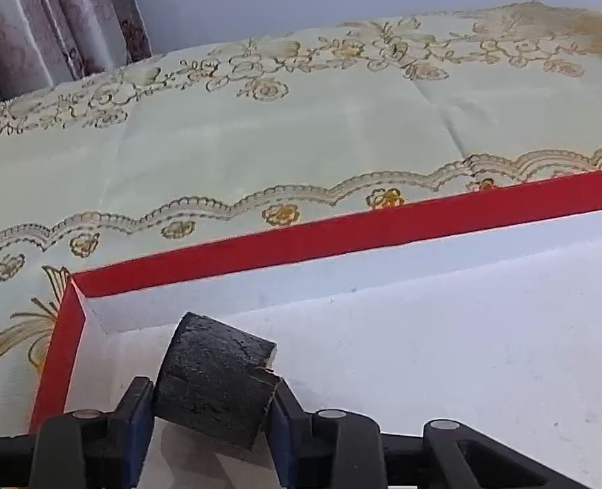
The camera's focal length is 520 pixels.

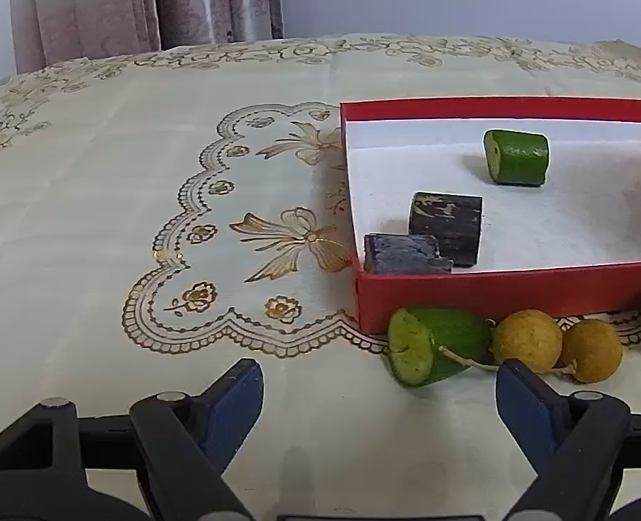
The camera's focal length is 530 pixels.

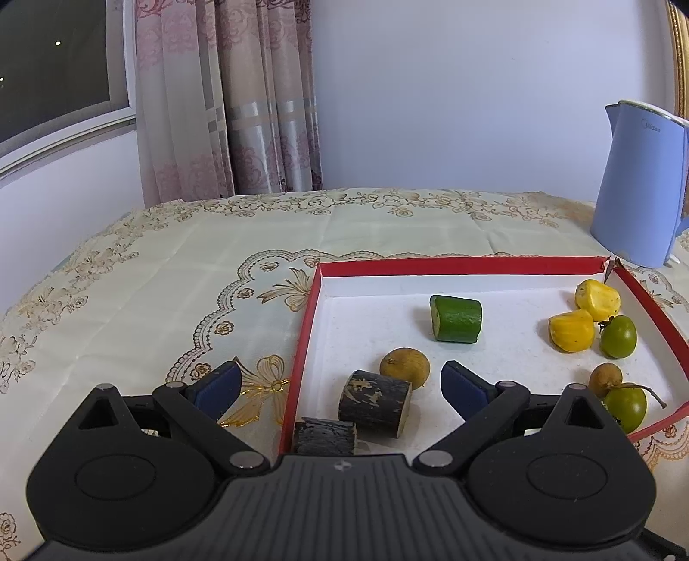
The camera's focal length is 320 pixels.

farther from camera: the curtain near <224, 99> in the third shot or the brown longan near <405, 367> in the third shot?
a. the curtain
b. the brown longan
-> a
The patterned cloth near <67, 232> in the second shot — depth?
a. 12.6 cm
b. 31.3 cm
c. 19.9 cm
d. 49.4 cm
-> b
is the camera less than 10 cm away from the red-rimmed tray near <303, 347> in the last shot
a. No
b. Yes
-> a
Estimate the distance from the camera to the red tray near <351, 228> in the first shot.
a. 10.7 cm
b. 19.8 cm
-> b
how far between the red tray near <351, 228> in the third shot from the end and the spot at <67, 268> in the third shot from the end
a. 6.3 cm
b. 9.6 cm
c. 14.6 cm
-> c
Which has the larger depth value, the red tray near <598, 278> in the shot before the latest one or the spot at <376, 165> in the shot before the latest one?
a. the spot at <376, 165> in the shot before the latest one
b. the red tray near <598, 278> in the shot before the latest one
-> a
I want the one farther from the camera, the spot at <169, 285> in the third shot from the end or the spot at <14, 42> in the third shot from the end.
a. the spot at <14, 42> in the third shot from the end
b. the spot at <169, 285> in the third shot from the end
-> a
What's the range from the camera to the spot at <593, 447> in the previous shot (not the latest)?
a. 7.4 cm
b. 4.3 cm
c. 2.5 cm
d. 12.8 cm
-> a
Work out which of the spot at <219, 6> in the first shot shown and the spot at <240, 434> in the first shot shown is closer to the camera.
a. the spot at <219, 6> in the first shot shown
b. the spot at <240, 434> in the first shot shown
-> b
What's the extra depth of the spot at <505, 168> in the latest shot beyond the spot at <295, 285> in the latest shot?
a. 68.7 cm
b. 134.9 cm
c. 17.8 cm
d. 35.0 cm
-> a
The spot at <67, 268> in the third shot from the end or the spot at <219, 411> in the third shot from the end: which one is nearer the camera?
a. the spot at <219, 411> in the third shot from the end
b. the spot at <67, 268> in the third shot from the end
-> a
